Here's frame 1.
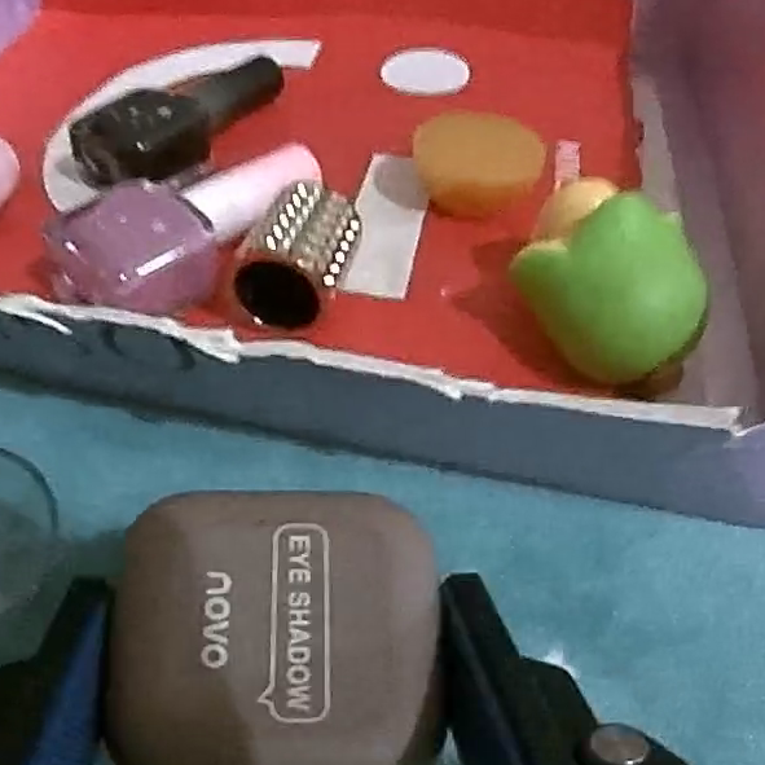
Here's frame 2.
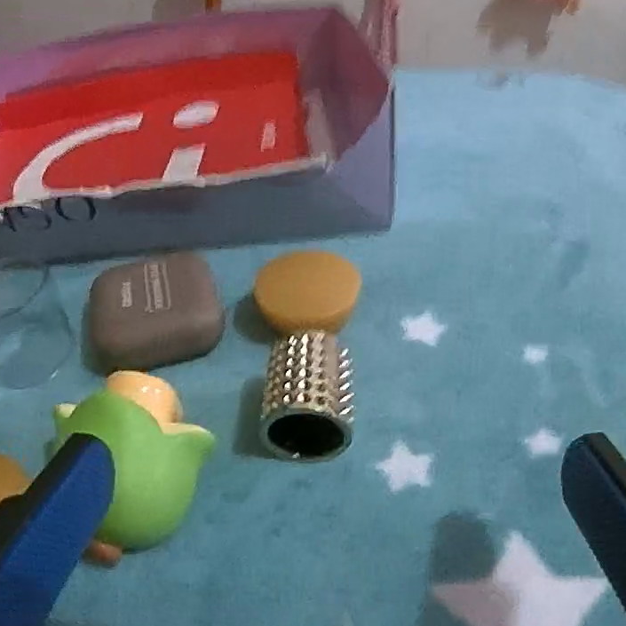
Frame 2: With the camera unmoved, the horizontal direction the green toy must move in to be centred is right.
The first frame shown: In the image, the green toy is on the right.
